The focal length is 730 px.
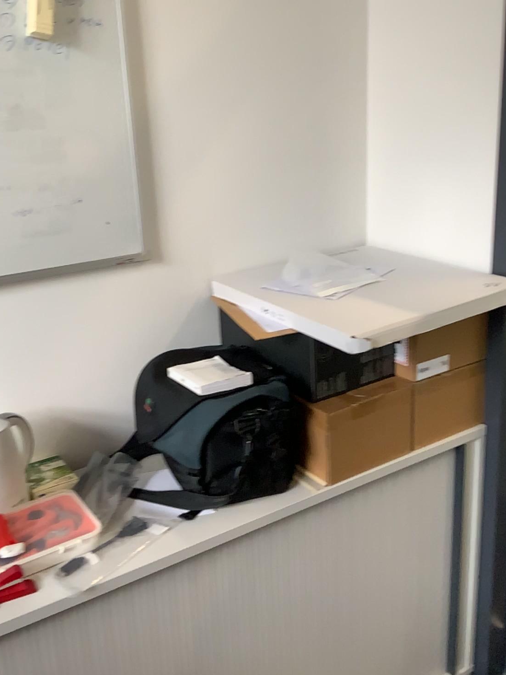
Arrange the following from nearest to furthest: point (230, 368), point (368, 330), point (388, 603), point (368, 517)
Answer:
point (368, 330), point (230, 368), point (368, 517), point (388, 603)

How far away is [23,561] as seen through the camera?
1.31m

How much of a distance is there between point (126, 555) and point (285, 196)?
3.19 ft

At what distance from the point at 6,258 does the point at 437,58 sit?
1.09m

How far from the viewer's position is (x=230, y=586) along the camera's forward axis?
1.54 meters

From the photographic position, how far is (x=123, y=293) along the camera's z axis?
170 centimetres

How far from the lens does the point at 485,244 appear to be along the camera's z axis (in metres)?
1.71

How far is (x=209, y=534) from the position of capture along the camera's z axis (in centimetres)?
147

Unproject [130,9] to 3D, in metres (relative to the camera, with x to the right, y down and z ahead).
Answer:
(-0.26, -0.69, 1.53)

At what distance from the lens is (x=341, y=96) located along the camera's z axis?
190 centimetres

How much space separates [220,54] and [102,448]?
0.96 meters

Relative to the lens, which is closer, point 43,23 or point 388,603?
point 43,23

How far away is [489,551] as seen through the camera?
194 cm

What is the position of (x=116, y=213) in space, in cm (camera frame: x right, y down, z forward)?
(-30, -27, 162)

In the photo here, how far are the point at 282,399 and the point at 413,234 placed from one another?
67cm

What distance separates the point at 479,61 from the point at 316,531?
1.11 m

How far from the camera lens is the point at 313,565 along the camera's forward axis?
1.66 meters

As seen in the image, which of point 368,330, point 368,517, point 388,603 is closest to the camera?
point 368,330

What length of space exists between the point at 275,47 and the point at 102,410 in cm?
97

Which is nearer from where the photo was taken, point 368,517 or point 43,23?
point 43,23

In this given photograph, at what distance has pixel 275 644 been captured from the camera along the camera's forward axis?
5.44 feet

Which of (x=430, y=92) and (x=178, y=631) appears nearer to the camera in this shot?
(x=178, y=631)

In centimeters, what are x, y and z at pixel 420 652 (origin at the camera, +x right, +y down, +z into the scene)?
(44, 83, 197)
